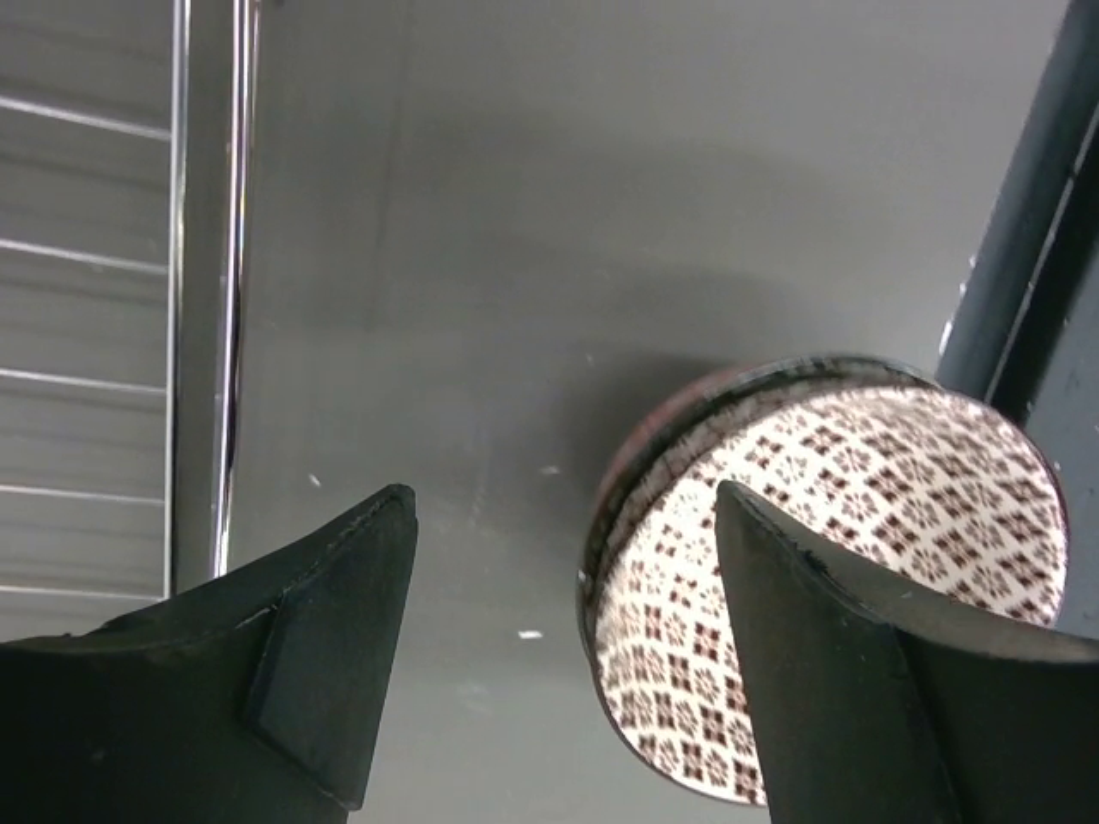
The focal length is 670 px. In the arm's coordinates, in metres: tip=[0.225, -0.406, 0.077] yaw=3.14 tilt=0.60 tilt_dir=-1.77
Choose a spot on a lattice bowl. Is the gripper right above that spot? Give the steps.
Lattice bowl: at (859, 472)
Going straight down, the gripper lands at: (539, 422)
Error right in the picture ~ 0.091 m
Error up in the picture ~ -0.012 m
Picture right, in the arm's axes = (cos(yaw), sin(yaw)) = (cos(3.14), sin(3.14)) = (-1.000, 0.002)
Picture up, in the arm's axes = (-sin(yaw), cos(yaw)) = (-0.002, -1.000)
Move = error right * picture right + error up * picture up = 0.091 * (-1.000, 0.002) + (-0.012) * (-0.002, -1.000) = (-0.091, 0.012) m
New position = tip + move = (0.225, -0.406) + (-0.091, 0.012) = (0.134, -0.394) m
Length of the move = sqrt((-0.091)**2 + 0.012**2) = 0.092 m
Lined up (within 0.02 m)? 0.092 >= 0.02, so no
